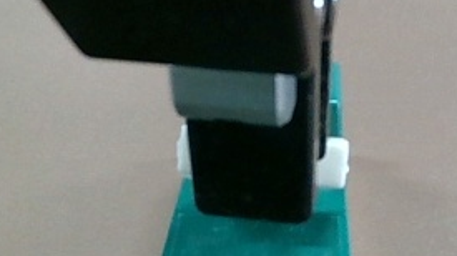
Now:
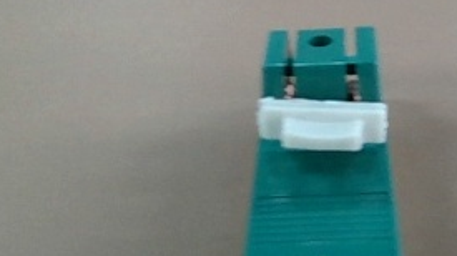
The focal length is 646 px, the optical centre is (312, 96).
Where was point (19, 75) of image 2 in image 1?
out of view
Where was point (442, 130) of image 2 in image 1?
[414, 196]
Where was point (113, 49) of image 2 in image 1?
[30, 81]
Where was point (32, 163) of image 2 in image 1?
out of view
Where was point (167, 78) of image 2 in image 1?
[87, 118]
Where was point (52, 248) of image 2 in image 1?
out of view
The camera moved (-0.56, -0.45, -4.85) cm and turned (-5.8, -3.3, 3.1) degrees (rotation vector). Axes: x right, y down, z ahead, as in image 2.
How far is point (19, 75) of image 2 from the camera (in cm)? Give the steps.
Same point in image 1: out of view, so can't triangulate
Depth by eye: about 33.0 cm
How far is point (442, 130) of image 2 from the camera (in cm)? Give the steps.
Same point in image 1: (414, 196)
Lens distortion: small
With the camera's turn undone = (414, 196) rotated by (5.8, 3.3, -3.1) degrees = (455, 124)
Disparity in x = 455 - 442 = 13 px
Pixels from centre = 455 - 312 = 143 px
Depth = (focal length * move right - pixels from centre * move ahead) / disparity = (646 * (-0.56) - 143 * (-4.85)) / 13 = (-361.76 - (-693.55)) / 13 = 331.79 / 13 = 25.5 cm
